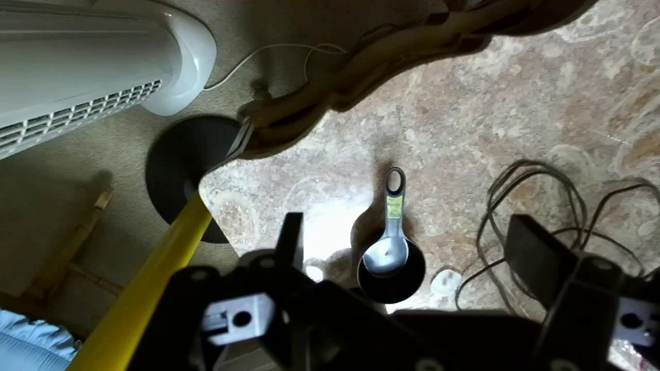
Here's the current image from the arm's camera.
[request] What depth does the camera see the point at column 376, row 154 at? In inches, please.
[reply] It's about 16.5 inches away.
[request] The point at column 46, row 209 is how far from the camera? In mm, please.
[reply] Roughly 1001 millimeters from the viewpoint.
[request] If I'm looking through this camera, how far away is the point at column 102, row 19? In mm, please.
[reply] About 556 millimeters.
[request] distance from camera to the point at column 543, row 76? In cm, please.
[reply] I'd estimate 39.8 centimeters.
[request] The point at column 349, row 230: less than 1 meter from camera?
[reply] yep
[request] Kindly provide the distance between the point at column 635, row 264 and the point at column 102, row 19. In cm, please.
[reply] Roughly 81.7 centimeters.
